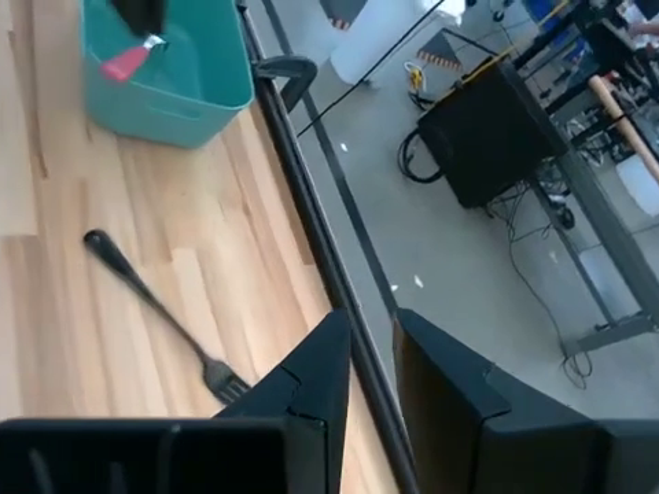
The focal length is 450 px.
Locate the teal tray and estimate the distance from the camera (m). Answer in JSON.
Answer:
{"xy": [158, 76], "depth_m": 0.478}

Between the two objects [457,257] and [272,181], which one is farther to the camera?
[457,257]

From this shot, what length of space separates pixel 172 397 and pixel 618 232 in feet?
8.113

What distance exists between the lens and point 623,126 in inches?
82.54

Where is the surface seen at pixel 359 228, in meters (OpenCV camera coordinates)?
(0.127, -0.079, 1.902)

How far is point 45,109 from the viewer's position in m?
0.383

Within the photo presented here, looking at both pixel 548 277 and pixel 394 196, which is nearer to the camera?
pixel 394 196

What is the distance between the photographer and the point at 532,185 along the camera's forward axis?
2.471m

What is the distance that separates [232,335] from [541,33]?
3.350 metres

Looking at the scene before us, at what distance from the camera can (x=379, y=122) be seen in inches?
94.89

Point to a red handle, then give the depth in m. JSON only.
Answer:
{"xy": [132, 62], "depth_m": 0.368}

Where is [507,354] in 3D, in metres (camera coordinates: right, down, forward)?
(0.845, 0.512, 2.093)

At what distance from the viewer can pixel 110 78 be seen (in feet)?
1.151

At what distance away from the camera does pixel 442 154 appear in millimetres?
2416

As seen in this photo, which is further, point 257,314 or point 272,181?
point 272,181

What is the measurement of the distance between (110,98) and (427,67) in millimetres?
3126

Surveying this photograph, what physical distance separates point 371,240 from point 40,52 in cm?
157.5

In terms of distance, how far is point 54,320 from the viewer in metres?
0.313

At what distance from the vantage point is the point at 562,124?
8.068 ft
